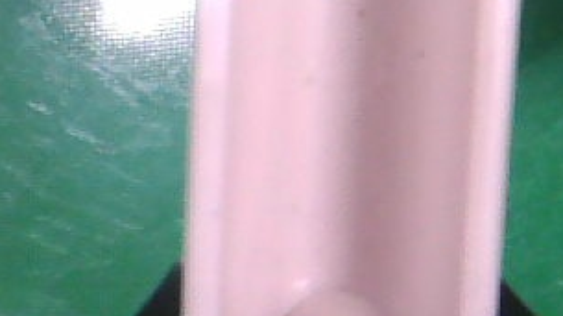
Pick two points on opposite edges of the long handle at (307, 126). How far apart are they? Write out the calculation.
True span ≈ 3.3 cm
Edge pixels: (194, 123), (507, 134)
Span in the image = sqrt((507 - 194)^2 + (134 - 123)^2) = 313 px
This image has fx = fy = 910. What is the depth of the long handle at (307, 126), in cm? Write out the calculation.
Distance from the camera = focal length * true span / span in the image = 910 * 3.3 / 313 = 9.6 cm
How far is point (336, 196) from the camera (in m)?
0.105
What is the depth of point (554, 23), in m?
0.178
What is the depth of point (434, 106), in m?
0.100
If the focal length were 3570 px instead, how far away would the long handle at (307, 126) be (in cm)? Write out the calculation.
Distance from the camera = focal length * true span / span in the image = 3570 * 3.3 / 313 = 37.6 cm
